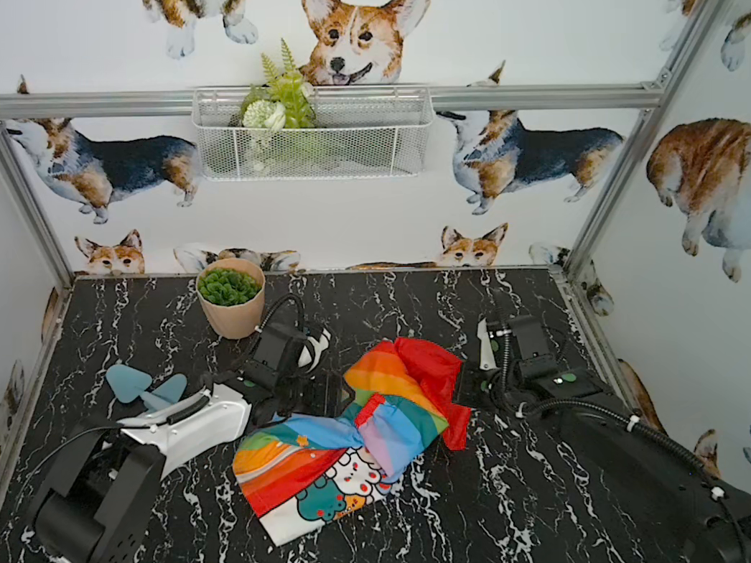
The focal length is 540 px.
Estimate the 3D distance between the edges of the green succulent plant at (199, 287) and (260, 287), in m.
0.12
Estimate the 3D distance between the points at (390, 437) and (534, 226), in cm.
62.1
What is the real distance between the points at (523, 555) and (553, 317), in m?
0.53
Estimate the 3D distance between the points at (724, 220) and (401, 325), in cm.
56.9
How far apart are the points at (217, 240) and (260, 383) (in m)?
0.58
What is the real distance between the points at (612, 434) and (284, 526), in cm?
50.8
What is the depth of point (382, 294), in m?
1.20
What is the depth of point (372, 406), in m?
0.94
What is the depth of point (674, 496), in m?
0.48
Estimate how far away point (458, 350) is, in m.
1.10
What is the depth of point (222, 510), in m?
0.89
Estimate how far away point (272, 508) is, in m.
0.86
